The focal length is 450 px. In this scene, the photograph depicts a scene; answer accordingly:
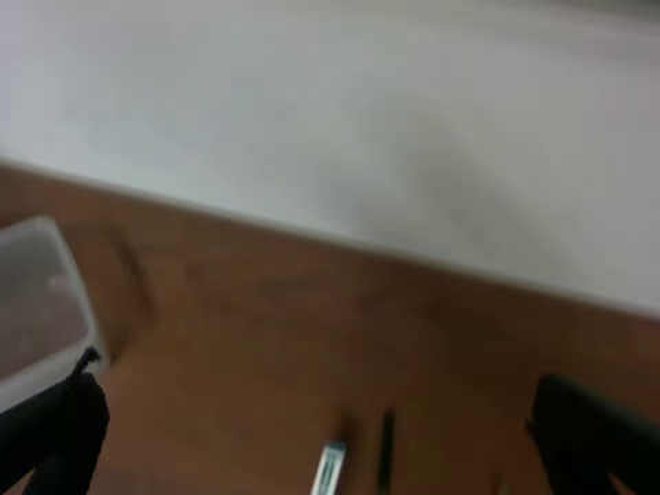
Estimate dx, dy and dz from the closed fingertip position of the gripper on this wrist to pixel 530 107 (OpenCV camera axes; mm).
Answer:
(188, -163, 320)

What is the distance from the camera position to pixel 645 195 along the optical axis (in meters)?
0.472

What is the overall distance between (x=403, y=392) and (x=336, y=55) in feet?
1.297

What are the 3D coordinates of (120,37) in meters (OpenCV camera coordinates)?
(-0.212, -0.212, 0.440)

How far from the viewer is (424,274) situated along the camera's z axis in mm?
656

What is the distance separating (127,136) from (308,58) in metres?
0.285

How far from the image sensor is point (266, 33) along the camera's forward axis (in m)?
0.404

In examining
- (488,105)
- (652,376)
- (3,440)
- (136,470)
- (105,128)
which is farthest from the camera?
(652,376)

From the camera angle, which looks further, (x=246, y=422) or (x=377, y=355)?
(x=377, y=355)

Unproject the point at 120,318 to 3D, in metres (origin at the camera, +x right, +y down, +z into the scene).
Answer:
(-0.275, 0.093, 0.574)

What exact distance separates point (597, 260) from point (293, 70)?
44.4cm

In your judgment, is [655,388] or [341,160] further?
[655,388]

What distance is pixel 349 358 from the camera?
57.5 cm

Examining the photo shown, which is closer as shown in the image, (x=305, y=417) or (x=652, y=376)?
(x=305, y=417)

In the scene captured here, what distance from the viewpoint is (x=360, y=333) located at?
1.955ft

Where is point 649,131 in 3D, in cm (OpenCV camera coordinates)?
(28.9, -10.5, 41.0)

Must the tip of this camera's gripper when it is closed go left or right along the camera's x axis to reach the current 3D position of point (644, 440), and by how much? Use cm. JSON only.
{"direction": "right", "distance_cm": 5.2}

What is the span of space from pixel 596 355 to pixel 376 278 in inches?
12.24

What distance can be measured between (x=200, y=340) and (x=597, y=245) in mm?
507

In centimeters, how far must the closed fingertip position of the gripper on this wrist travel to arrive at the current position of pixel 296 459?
45.9

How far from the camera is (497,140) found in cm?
45.3

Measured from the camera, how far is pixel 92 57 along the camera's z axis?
46.8 cm

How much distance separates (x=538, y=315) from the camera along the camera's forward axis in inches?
24.96

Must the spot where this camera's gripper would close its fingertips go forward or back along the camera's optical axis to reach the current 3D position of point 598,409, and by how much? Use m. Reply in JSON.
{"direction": "back", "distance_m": 0.017}

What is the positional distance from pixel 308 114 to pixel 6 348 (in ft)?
1.538

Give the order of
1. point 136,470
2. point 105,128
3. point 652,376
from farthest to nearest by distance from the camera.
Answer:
point 652,376 → point 105,128 → point 136,470

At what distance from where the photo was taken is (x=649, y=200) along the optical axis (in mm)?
477
